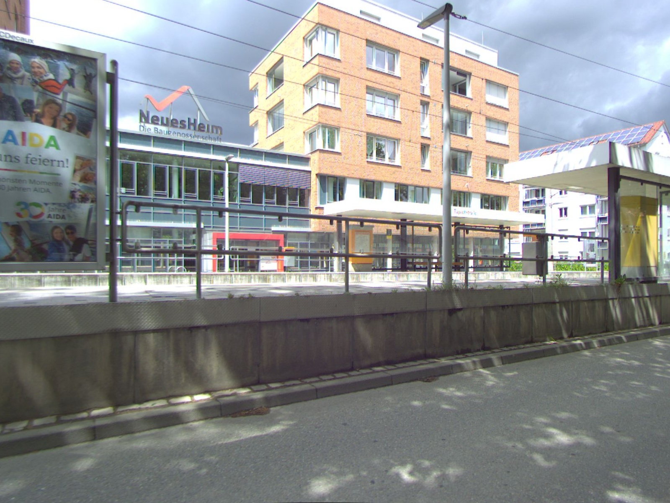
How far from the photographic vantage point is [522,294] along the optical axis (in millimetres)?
6810

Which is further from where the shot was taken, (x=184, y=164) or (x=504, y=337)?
(x=184, y=164)

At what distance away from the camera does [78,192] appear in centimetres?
352

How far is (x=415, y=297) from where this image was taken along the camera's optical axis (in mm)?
5524

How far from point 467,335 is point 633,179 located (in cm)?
614

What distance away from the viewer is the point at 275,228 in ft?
75.4

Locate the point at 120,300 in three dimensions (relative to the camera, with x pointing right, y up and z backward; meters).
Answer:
(-2.14, -0.47, -4.06)

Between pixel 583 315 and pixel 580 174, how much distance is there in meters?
3.36

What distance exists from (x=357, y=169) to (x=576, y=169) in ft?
55.3

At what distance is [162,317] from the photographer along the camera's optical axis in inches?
149

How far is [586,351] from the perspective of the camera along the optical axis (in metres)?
6.73

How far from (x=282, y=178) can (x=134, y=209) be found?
19.8 m

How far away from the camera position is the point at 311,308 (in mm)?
4631

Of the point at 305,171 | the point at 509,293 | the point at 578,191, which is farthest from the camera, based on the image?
the point at 305,171

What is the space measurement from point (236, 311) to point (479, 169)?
1183 inches

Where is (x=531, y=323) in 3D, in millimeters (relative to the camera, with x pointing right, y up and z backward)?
(3237, -1138, -6890)

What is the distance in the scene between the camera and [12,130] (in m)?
3.30

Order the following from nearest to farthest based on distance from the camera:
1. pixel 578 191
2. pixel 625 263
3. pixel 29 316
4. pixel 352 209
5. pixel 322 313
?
pixel 29 316
pixel 322 313
pixel 625 263
pixel 578 191
pixel 352 209

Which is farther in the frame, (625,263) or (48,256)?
(625,263)

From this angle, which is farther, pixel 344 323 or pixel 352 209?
pixel 352 209

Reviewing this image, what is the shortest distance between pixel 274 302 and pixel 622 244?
8859mm

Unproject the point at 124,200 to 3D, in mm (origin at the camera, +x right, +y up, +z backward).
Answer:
(-1937, 444, -3746)

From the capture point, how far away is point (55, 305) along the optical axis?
347cm
